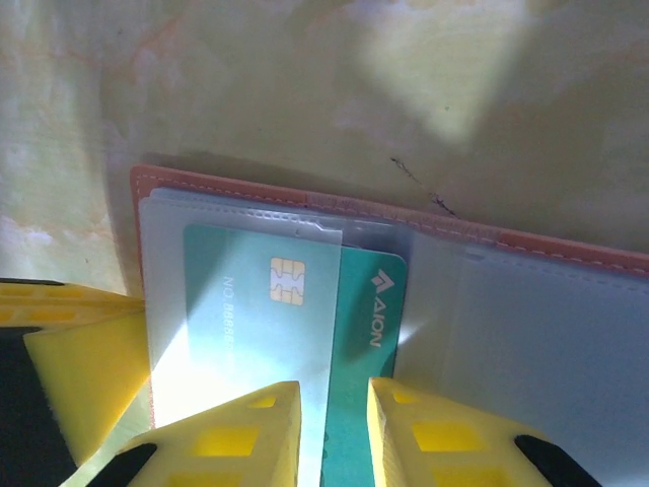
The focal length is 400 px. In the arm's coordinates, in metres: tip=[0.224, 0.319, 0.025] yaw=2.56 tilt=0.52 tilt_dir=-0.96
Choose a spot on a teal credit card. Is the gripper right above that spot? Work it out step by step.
Teal credit card: at (372, 276)
Going straight down, the gripper lands at: (344, 387)
Gap right in the image ≈ 0.007 m
Gap up in the image ≈ 0.030 m
Image right, in the arm's axes = (cos(yaw), sin(yaw)) = (cos(2.56), sin(2.56)) = (-0.836, 0.549)
Image up, in the arm's axes = (-sin(yaw), cos(yaw)) = (-0.549, -0.836)
Move = gap right × image right + gap up × image up = 0.007 × (-0.836, 0.549) + 0.030 × (-0.549, -0.836) = (-0.022, -0.021) m
New position = tip + move = (0.224, 0.319) + (-0.022, -0.021) = (0.202, 0.298) m
Length of the move = √((-0.022)² + (-0.021)²) = 0.030 m
Lined up (within 0.02 m)? 0.030 ≥ 0.02, so no
